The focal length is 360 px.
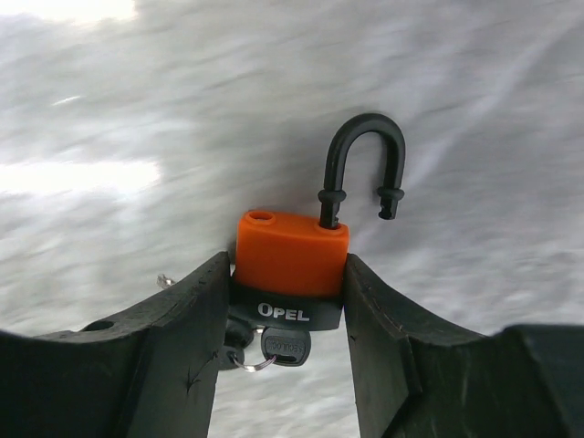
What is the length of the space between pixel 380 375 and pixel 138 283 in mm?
118

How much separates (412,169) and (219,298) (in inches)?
3.53

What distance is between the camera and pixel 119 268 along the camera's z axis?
0.15m

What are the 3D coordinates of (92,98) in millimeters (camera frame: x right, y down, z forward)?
(-68, -39, 117)

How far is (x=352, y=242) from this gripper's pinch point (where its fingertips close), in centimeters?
3.1

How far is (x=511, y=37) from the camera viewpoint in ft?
0.41

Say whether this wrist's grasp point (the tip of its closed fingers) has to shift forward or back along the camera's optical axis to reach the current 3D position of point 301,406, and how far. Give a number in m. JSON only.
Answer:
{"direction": "forward", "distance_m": 0.062}

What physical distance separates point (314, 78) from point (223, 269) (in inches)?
2.91

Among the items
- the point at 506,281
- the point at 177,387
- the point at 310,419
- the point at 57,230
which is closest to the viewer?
the point at 177,387

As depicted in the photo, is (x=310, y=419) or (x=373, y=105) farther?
(x=310, y=419)

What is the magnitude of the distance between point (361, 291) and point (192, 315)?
4.7 cm

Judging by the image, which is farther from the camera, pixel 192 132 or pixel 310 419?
pixel 310 419

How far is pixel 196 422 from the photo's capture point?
0.10 meters

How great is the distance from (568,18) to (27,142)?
19.2cm

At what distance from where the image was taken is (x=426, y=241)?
163 millimetres

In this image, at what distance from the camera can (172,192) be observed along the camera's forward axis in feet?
0.45

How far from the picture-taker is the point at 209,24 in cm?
11.1

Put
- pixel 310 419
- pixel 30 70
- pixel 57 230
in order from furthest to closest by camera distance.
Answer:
1. pixel 310 419
2. pixel 57 230
3. pixel 30 70

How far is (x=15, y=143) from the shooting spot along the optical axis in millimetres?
121

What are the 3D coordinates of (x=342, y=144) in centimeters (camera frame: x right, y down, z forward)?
(1.5, -2.6, 12.6)

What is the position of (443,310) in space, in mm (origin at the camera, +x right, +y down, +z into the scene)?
(76, 49, 187)

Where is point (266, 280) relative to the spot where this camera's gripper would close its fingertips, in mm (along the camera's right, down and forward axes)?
(-6, 5, -16)

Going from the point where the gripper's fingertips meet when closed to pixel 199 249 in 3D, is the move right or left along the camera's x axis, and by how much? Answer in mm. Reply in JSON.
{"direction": "left", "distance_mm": 36}

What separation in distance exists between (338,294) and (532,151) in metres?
0.10

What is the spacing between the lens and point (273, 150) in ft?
0.44

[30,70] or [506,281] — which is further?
[506,281]

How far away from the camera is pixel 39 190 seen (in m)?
0.13
